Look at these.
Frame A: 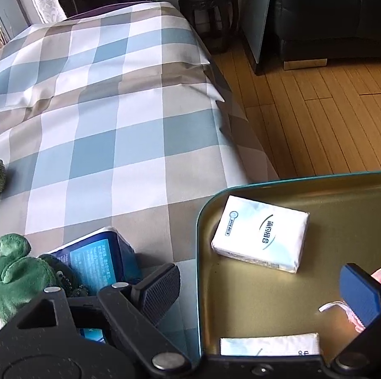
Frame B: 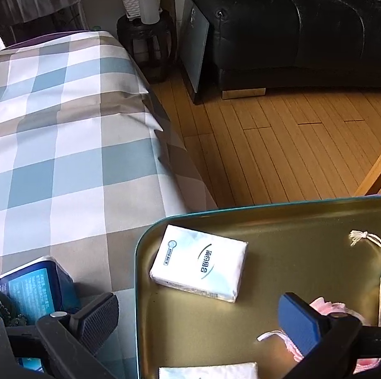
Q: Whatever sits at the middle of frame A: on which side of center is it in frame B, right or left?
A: left
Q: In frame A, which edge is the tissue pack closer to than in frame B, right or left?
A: right
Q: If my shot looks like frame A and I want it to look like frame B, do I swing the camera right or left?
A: right
